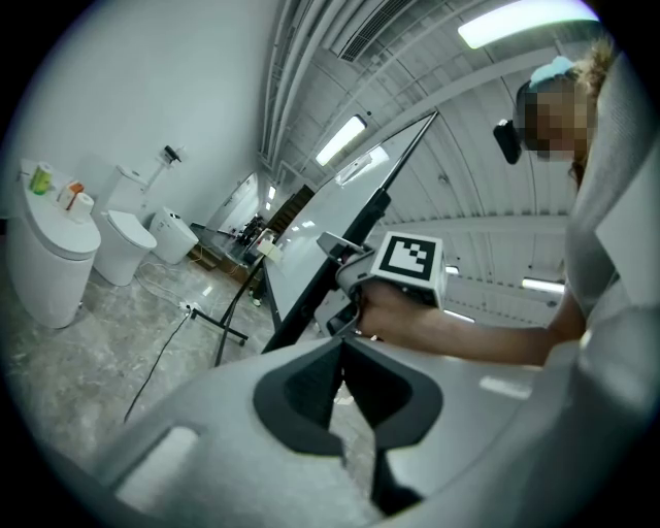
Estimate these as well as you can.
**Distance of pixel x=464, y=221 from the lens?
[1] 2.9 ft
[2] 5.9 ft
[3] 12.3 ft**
2

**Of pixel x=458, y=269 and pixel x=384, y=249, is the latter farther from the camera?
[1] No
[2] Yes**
1

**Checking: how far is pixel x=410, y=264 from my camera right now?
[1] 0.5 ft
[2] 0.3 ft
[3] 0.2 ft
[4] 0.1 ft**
1

